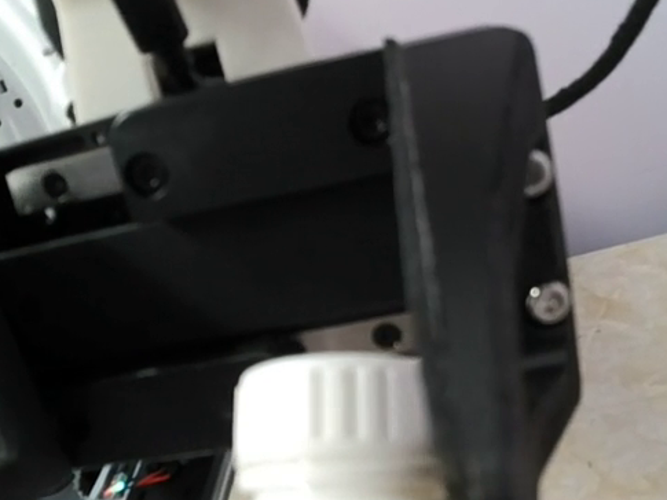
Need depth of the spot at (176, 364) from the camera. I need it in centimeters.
Roughly 12.5 cm.
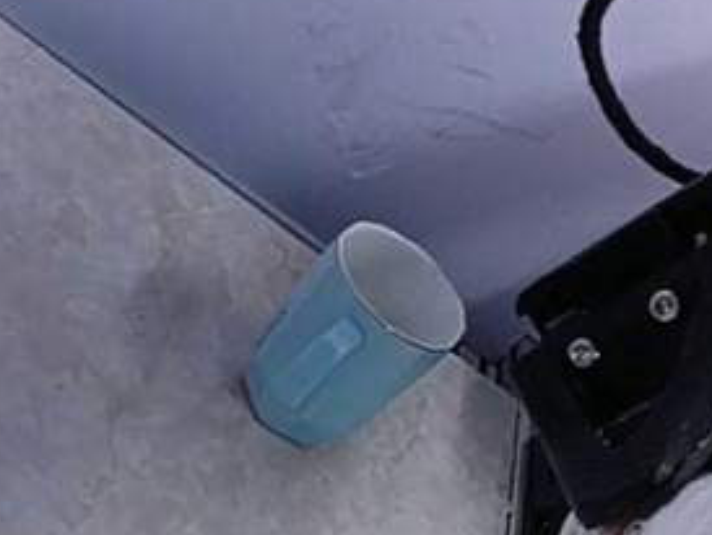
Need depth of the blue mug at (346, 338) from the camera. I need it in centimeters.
Roughly 44.4 cm.
